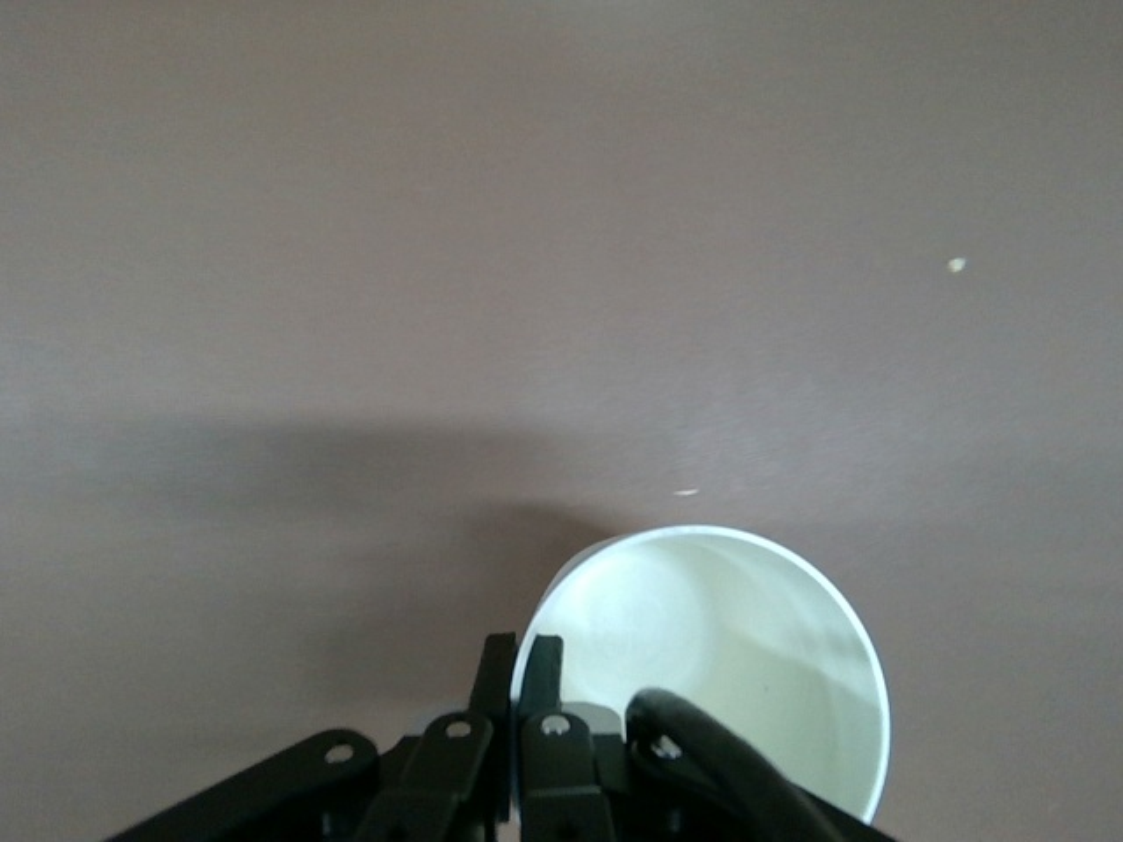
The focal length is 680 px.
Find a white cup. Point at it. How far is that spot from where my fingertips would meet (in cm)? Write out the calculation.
Where the fingertips would meet: at (521, 670), depth ≈ 16.4 cm
White cup: at (711, 614), depth ≈ 20.0 cm
Forward = object depth - fingertip depth = 20.0 - 16.4 = 3.6 cm
Right of the fingertips ≈ 5.4 cm
Down from the fingertips ≈ -0.3 cm
Total distance = √(forward² + right² + down²) = √(3.6² + 5.4² + (-0.3)²) = 6.5 cm
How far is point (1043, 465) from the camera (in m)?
0.234
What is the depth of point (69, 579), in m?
0.233
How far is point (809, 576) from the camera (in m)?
0.159
